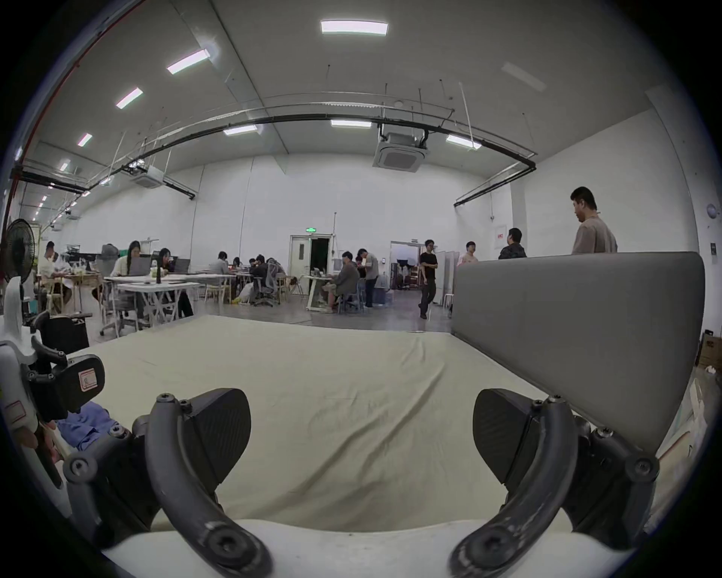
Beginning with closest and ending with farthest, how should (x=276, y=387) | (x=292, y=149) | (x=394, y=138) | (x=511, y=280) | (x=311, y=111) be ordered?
(x=276, y=387)
(x=511, y=280)
(x=394, y=138)
(x=311, y=111)
(x=292, y=149)

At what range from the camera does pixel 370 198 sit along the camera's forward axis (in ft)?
23.474

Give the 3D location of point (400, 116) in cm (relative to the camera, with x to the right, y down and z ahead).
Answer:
(103.5, -454.9, 437.6)

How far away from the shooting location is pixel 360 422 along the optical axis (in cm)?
49.1

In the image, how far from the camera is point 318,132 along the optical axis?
5.541 meters

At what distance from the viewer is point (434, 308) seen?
6334 millimetres

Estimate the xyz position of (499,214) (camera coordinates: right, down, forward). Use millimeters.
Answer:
(5412, -2922, 6928)

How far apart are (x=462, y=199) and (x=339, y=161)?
464.0 centimetres

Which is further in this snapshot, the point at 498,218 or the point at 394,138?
the point at 498,218

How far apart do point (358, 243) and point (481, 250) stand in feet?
15.864

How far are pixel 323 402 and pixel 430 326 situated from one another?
148.81 inches

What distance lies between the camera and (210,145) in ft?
17.150

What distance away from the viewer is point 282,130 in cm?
529.3

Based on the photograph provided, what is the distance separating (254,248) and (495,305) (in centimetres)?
771.0

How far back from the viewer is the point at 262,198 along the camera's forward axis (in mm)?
6852

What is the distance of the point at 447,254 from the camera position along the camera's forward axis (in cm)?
648.5

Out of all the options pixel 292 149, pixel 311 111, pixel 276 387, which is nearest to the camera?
pixel 276 387

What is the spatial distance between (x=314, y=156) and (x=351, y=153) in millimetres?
1399

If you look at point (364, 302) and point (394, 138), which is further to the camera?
point (364, 302)

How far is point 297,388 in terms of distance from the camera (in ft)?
2.098

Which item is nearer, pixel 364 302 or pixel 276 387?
pixel 276 387

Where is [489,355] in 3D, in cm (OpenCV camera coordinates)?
(66.4, 34.1, 95.0)

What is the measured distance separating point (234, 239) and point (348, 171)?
4.879 meters
